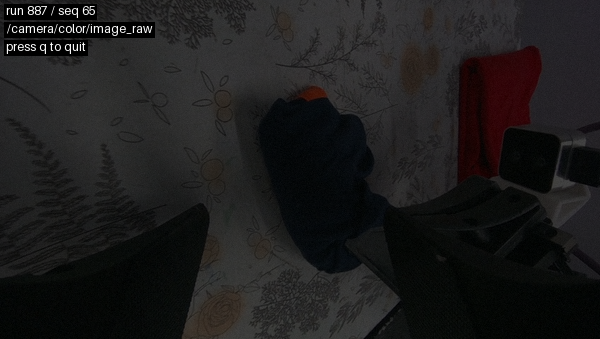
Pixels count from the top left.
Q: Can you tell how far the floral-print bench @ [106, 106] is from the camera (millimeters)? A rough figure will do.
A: 121
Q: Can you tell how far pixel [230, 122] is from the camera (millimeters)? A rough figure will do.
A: 160
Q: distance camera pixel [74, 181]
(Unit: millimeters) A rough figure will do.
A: 117
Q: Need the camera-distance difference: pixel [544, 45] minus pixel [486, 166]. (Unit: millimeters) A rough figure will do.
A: 153
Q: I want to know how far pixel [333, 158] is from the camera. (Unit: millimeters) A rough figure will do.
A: 158
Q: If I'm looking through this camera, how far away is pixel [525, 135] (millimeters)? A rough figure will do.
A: 213
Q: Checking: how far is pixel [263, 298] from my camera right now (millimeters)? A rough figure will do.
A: 192
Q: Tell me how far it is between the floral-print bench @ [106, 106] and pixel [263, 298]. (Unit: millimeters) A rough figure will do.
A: 139
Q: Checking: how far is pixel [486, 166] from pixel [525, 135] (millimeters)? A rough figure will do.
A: 180
